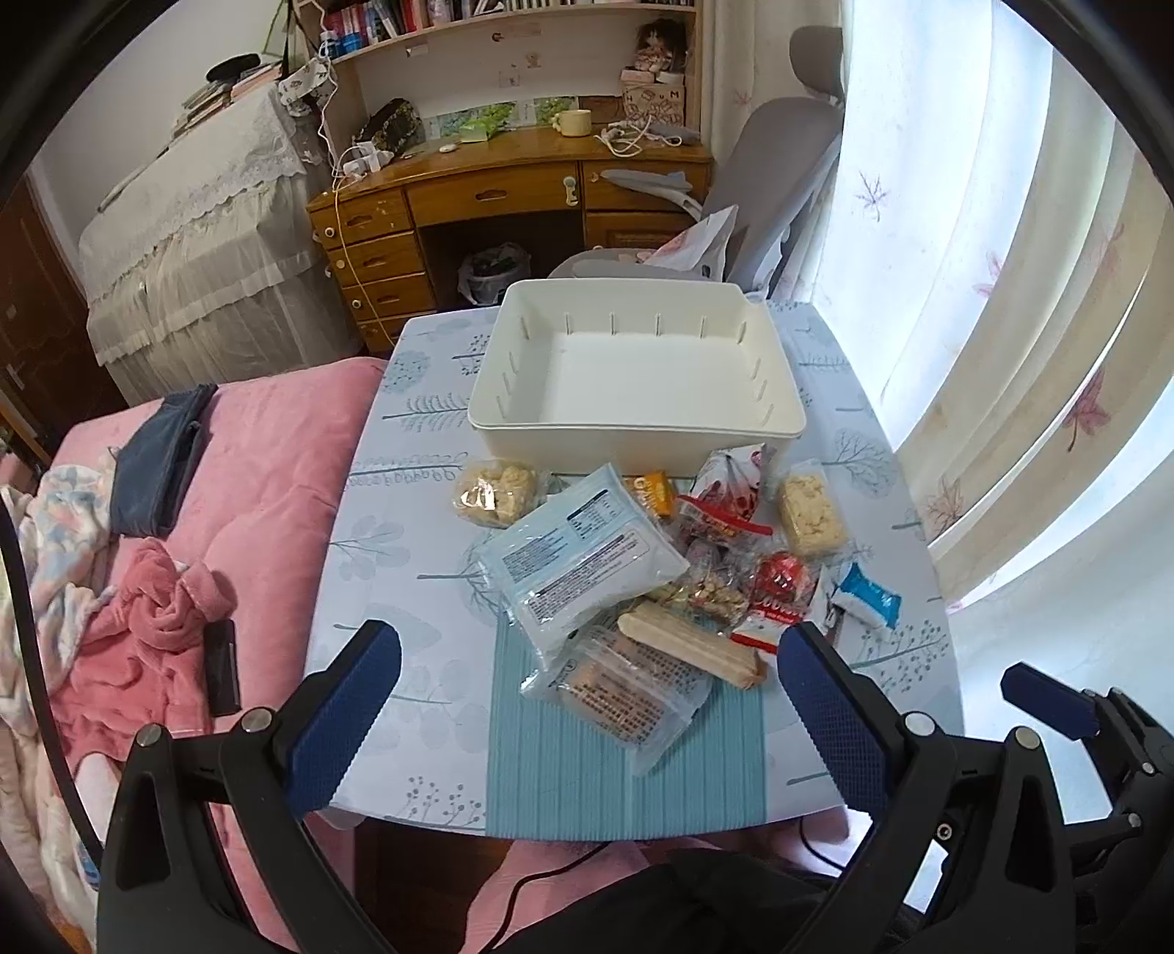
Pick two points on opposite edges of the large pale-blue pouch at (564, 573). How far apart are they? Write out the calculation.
Actual size ≈ 14.6 cm
Endpoints: (508, 615), (646, 513)
Size in pixels = √((646 − 508)² + (615 − 513)²) = 172 px
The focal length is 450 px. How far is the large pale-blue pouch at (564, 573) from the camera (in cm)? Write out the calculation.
Depth = focal length × actual size ÷ size in pixels = 450 × 14.6 ÷ 172 = 38.2 cm
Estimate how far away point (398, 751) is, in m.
0.329
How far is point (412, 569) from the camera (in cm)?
42.4
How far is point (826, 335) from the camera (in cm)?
58.1
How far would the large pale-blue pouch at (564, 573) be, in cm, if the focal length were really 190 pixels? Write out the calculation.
Depth = focal length × actual size ÷ size in pixels = 190 × 14.6 ÷ 172 = 16.1 cm
